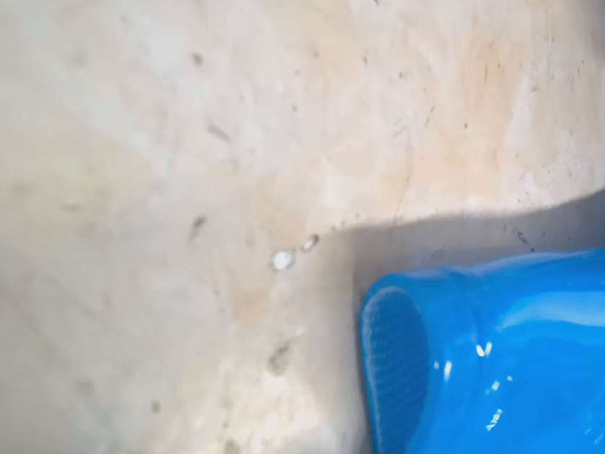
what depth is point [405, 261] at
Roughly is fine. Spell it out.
ten centimetres
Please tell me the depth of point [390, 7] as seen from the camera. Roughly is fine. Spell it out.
nine centimetres
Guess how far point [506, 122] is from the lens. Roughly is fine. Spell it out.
twelve centimetres
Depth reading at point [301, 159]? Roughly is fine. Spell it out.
eight centimetres
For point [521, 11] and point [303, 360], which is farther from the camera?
point [521, 11]
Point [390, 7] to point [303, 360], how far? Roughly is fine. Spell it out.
six centimetres
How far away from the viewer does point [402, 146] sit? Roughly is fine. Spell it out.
ten centimetres
